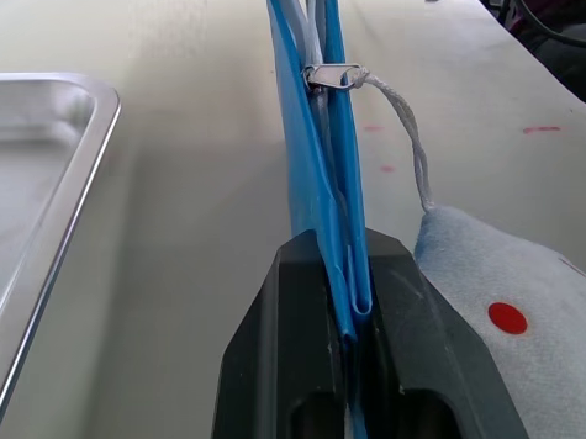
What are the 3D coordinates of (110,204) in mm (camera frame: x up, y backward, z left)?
(7, -209, 79)

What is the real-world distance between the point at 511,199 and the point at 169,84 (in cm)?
20.2

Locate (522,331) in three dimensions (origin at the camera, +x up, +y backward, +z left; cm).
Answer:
(-2.7, -12.1, -5.7)

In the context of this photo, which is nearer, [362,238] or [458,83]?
[362,238]

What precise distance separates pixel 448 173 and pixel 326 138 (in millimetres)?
144

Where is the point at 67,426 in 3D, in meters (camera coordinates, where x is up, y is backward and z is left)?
(-0.058, -0.138, 0.064)

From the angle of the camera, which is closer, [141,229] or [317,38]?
[317,38]

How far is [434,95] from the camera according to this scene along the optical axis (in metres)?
0.28

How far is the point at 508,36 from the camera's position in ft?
1.11

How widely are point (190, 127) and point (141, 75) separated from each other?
0.245 feet

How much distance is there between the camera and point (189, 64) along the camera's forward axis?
313 millimetres

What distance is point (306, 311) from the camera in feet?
0.22

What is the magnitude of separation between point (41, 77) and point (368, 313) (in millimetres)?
228

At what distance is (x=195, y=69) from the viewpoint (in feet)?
1.01

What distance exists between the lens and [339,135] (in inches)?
3.76

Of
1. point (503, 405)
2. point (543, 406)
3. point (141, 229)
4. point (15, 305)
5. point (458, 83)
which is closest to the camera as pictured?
point (503, 405)

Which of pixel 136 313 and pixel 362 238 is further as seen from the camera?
pixel 136 313

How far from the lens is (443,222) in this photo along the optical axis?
6.23 inches

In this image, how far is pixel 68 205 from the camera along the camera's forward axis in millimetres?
171

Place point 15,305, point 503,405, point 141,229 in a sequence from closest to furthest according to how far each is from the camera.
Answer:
point 503,405 < point 15,305 < point 141,229

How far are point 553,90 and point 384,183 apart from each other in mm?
142

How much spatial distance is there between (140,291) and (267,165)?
8.5cm

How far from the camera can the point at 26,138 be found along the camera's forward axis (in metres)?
0.24
